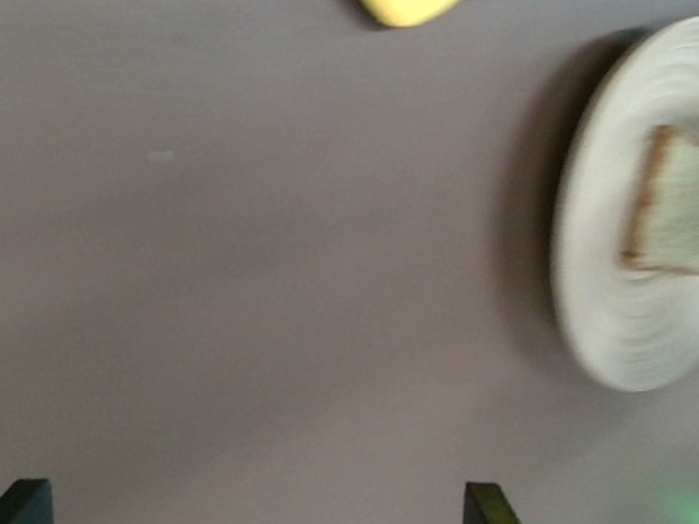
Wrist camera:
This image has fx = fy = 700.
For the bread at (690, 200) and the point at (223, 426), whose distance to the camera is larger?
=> bread at (690, 200)
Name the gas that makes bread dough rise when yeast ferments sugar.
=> Yeast makes dough rise by giving off carbon dioxide.
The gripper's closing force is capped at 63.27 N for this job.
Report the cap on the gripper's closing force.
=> The gripper's closing force is capped at 63.27 N.
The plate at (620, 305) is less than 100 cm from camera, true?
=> yes
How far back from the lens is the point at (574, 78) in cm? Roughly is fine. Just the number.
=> 53
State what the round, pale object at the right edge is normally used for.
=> Serving or holding food
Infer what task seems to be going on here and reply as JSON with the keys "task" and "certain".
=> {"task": "handling food or tableware on a table", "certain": false}
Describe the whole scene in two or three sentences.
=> A plain greyish surface fills most of the view, with a pale round plate holding what looks like a slice of bread partly cut off at the right. A smooth yellow object peeks in at the top edge, and two dark gripper tips show along the bottom. The picture is somewhat blurry, and there is a faint green glow in the lower right corner.
